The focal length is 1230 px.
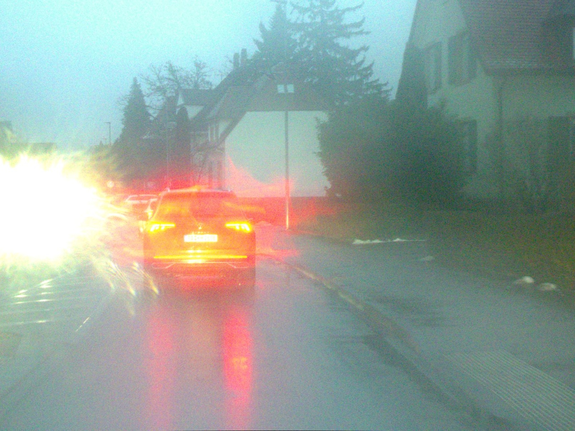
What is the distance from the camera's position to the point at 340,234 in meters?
37.8

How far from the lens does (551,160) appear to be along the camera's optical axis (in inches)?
1448

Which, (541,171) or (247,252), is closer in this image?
(247,252)

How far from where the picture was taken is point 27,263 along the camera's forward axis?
1180cm

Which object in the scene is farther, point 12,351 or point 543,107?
point 543,107

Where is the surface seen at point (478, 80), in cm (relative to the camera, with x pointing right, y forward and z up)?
(597, 3865, 419)

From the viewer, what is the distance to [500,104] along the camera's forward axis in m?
36.8

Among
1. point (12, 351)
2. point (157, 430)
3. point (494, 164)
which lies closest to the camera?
point (157, 430)

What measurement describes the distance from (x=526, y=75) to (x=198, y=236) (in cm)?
2017

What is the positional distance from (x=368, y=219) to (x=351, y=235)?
211 cm

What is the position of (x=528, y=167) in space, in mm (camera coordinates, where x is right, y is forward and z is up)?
(6823, 34996, 1340)

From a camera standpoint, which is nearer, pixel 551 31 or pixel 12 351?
pixel 12 351

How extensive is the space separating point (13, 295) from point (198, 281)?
22.7ft

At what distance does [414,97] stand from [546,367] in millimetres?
30670

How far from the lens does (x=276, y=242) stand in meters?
18.8

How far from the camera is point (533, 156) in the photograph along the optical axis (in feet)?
119

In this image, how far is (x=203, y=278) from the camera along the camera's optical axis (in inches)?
736

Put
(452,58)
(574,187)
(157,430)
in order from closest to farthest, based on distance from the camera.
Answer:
(157,430)
(574,187)
(452,58)

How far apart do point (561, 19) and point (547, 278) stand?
21948 mm

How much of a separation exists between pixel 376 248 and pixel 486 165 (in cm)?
593

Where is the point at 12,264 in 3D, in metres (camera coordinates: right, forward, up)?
(-2.67, 11.94, -0.47)

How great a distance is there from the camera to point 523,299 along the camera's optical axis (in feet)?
52.7

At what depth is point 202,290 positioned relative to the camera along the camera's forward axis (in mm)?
18645
